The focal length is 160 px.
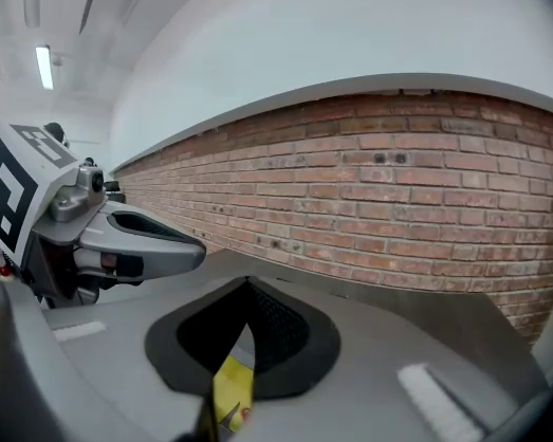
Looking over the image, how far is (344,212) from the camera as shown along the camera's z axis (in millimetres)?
551

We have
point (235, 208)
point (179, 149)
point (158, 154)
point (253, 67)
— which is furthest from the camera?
point (158, 154)

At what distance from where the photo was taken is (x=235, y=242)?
803mm

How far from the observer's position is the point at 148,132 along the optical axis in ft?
3.06

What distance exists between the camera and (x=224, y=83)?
0.52 m

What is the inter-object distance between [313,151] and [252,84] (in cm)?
35.3

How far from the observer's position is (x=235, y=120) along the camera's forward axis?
631 mm

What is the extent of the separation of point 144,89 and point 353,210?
2.09 metres

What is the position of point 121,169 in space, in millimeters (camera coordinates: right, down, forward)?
(-2657, -819, 1880)

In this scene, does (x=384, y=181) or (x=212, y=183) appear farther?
(x=212, y=183)

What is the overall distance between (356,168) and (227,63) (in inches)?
28.10

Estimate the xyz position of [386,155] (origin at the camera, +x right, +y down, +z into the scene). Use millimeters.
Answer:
(366, -198, 454)

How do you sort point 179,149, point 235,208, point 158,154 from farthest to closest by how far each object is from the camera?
point 158,154 > point 179,149 > point 235,208

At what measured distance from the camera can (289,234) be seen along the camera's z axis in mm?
661

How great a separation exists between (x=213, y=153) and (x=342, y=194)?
688 millimetres

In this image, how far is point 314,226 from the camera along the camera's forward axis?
0.61 m

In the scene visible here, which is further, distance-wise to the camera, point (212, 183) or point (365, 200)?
point (212, 183)

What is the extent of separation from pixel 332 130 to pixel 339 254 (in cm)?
44.5

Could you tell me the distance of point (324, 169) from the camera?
55.6cm

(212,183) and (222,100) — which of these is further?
(212,183)

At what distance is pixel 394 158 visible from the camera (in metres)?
0.44

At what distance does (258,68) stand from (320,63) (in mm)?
246

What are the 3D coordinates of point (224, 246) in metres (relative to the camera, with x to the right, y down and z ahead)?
(-0.280, 0.147, 0.843)
